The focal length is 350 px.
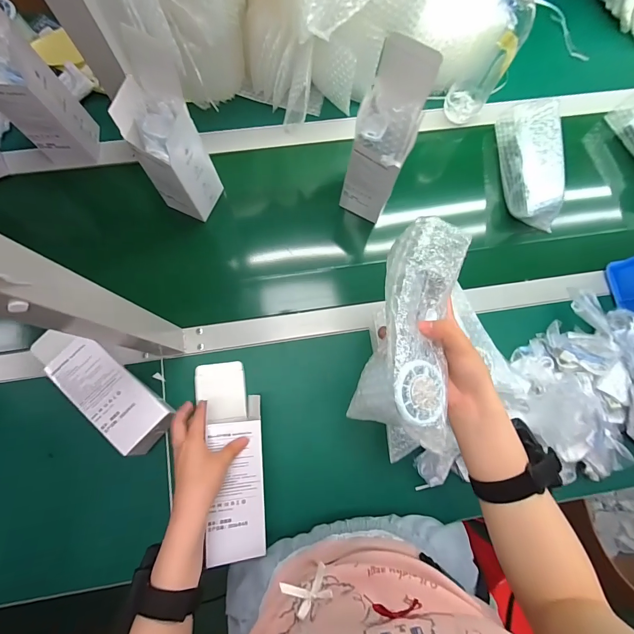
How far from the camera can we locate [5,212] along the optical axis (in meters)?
0.650

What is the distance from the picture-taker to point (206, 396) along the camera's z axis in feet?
1.702

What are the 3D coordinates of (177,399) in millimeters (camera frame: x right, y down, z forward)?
(-210, 125, 527)

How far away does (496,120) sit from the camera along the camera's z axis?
0.628 metres

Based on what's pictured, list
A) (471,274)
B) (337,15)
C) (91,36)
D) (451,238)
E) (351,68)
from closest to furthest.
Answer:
1. (451,238)
2. (91,36)
3. (337,15)
4. (351,68)
5. (471,274)

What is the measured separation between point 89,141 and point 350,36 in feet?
1.447

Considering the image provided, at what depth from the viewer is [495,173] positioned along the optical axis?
2.127 feet

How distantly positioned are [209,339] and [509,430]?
0.421 meters

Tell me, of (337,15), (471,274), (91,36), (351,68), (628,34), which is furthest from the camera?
(471,274)

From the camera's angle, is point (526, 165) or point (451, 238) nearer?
point (451, 238)

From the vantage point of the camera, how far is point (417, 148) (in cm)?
80.4

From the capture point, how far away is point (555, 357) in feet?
1.790

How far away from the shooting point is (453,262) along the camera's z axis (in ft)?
1.046

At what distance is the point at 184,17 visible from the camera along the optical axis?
48.5 cm

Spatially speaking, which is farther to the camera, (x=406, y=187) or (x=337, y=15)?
(x=406, y=187)

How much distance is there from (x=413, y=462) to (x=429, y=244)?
1.166ft

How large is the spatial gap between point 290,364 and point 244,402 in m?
0.091

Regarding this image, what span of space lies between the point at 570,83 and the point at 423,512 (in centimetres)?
96.1

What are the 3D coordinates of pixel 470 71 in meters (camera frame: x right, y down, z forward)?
(0.259, -0.413, 0.590)

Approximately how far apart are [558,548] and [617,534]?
1154 mm

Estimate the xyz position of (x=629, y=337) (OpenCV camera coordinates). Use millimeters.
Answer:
(460, 29, 516)

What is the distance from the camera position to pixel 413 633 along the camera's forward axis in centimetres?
21.9

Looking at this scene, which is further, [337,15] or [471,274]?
[471,274]
